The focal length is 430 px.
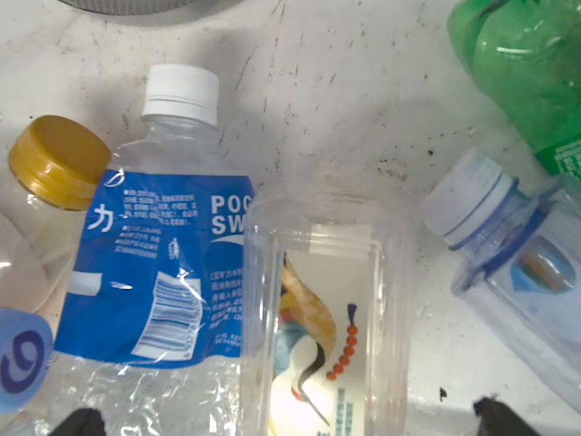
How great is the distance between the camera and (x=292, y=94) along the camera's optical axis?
0.198 metres

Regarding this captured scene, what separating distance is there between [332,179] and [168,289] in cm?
8.4

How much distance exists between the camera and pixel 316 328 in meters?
0.133

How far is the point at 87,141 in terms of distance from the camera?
7.52 inches

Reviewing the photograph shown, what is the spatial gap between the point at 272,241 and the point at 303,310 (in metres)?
0.022

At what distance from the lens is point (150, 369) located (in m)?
0.165

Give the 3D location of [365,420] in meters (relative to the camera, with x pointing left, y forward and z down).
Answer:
(-0.023, 0.137, 0.058)

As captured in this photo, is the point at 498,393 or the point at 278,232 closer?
the point at 278,232

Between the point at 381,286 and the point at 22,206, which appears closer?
the point at 381,286

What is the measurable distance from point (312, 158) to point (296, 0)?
0.070m

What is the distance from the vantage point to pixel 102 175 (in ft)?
0.621

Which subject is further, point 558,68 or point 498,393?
point 498,393

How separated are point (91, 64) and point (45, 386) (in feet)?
0.480

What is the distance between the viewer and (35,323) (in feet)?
0.521

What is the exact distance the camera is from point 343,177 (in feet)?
0.640

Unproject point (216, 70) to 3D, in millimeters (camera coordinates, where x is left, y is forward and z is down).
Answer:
(37, 205, -68)

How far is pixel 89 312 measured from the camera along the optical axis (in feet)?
0.555

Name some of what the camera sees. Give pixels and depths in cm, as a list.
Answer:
- white-label bottle (316, 341): 13.4 cm
